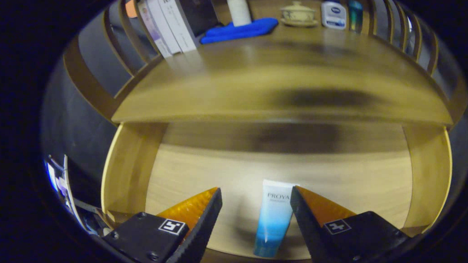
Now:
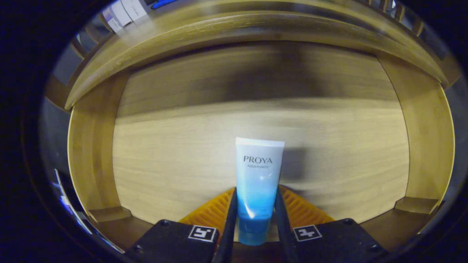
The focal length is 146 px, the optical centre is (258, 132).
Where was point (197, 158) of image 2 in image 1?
[232, 191]
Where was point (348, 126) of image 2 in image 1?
[360, 175]
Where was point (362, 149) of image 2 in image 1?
[369, 194]
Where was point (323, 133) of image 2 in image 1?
[337, 181]
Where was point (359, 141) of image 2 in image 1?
[368, 187]
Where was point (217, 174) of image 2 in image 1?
[246, 206]
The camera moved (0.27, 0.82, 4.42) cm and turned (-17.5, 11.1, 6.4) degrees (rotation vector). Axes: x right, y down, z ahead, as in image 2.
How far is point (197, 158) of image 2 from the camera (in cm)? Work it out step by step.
Same point in image 1: (232, 191)
Lens distortion: too large to triangulate
Estimated depth ≈ 15.9 cm
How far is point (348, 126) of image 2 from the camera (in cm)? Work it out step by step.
Same point in image 1: (360, 175)
Lens distortion: too large to triangulate
Estimated depth ≈ 15.9 cm
